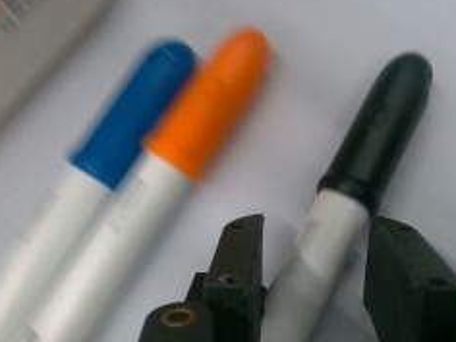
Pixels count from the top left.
<question>Figure out the length of the orange-capped marker seen at (207,107). I need it in inches. Answer in JSON.</question>
<answer>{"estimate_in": 1.8}</answer>
<question>How wide do my fingers need to spread to hold the orange-capped marker seen at (207,107) in inches? Answer in JSON.</question>
<answer>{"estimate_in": 0.6}</answer>
<question>i need the depth for the orange-capped marker seen at (207,107)
I need it in inches. Answer in JSON.</question>
<answer>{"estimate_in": 4.5}</answer>
